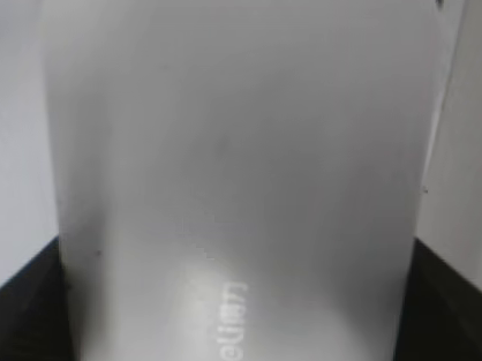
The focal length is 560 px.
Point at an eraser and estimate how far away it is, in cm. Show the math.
Pixel: (234, 120)
Edge pixels: (55, 189), (418, 189)
Apparent span = 418 − 55 = 363 px
Real span ≈ 6.1 cm
Distance = focal length × real span / apparent span = 560 × 6.1 / 363 = 9.4 cm
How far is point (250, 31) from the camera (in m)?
0.087
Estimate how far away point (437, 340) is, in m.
0.087
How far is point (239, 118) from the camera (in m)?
0.091
